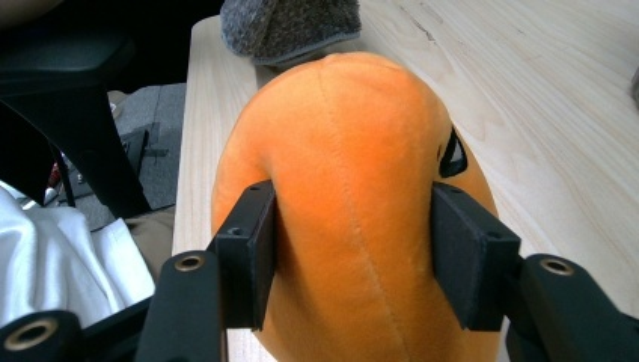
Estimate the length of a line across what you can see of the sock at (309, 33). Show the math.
True span ≈ 12.7 cm
Edges: (222, 33), (359, 33)
Apparent span = 359 - 222 = 137 px
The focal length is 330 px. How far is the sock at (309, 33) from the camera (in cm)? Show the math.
Depth = focal length * true span / apparent span = 330 * 12.7 / 137 = 30.6 cm
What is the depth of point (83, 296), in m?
0.271
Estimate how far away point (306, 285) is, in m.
0.083
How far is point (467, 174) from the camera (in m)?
0.105
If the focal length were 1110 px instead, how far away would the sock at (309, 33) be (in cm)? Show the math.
Depth = focal length * true span / apparent span = 1110 * 12.7 / 137 = 102.9 cm
